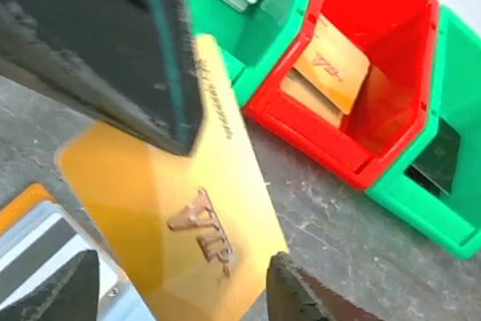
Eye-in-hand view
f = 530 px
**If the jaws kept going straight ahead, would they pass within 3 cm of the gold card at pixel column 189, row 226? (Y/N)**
Y

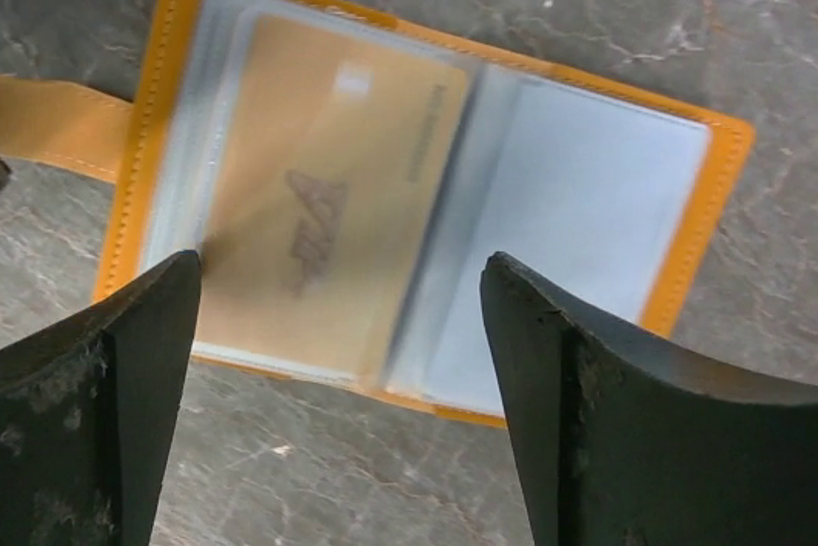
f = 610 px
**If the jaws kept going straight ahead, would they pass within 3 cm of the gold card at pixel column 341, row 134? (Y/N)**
Y

